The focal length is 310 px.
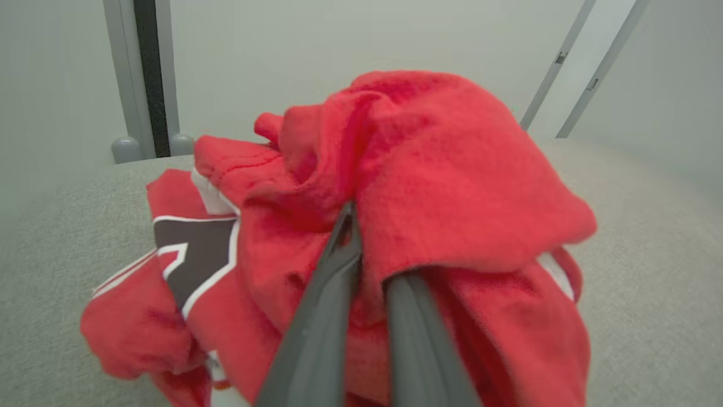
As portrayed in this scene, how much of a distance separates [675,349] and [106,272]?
1.208ft

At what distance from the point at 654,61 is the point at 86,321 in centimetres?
113.5

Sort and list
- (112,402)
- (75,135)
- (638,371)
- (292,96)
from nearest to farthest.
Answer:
(112,402) → (638,371) → (75,135) → (292,96)

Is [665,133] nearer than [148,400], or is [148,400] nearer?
[148,400]

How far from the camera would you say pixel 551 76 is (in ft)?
3.107

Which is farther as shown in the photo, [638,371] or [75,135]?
[75,135]

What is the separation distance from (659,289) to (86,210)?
0.453 metres

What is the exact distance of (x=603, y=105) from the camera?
0.858m

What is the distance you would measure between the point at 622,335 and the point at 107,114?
0.649 metres

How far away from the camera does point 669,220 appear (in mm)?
357

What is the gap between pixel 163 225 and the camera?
111 mm

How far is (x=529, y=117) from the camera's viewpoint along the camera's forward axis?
1.050m

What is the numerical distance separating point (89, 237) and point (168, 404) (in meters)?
0.132

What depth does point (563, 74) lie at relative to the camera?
93.8 centimetres

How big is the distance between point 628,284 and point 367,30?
55.2 cm

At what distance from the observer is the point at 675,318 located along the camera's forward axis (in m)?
0.218

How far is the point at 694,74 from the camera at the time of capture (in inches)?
25.67

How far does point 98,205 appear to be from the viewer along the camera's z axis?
220 mm

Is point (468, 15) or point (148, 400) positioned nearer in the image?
point (148, 400)

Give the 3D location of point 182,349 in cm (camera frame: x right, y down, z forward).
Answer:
(-5.6, 4.6, 9.7)

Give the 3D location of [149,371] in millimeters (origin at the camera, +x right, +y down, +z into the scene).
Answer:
(-66, 53, 96)

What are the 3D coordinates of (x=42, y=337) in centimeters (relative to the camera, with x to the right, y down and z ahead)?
(-15.5, 6.5, 14.4)

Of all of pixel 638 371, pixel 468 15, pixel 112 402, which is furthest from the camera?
pixel 468 15
